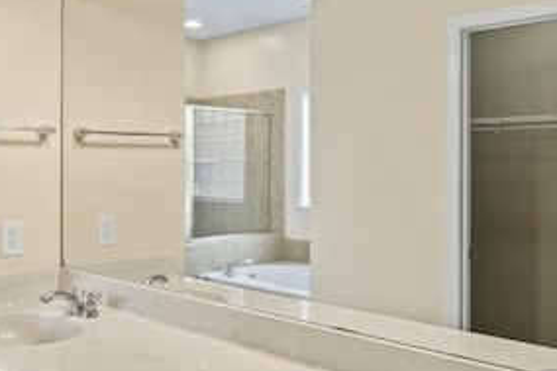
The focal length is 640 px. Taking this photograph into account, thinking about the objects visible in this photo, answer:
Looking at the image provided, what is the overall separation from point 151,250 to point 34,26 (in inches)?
36.5

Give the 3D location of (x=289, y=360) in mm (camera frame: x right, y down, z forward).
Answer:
(25, 438, 1613)

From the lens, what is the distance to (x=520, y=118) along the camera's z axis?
128 centimetres

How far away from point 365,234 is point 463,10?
55cm

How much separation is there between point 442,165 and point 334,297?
1.45 feet

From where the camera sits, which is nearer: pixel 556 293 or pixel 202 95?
pixel 556 293

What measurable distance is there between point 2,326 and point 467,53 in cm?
163

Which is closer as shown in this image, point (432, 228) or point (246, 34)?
point (432, 228)

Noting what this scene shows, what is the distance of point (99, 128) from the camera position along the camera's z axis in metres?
2.38

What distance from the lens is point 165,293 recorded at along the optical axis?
6.65ft

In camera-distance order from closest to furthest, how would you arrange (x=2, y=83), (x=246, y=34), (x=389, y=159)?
1. (x=389, y=159)
2. (x=246, y=34)
3. (x=2, y=83)

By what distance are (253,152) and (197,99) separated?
35 cm

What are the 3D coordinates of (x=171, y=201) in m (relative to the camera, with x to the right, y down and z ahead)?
(-0.37, 0.05, 2.17)

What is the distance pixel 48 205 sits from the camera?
234 centimetres

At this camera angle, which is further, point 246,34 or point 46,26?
point 46,26

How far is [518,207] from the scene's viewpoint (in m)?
1.30

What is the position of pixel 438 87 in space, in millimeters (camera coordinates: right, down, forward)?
(344, -213, 1386)

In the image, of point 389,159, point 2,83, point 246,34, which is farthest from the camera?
point 2,83

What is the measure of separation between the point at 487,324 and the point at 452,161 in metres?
0.35

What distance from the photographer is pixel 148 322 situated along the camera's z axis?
6.60 ft

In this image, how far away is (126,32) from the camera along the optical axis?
232 cm

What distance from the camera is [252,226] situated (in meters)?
1.84

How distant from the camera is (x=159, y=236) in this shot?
2192 mm
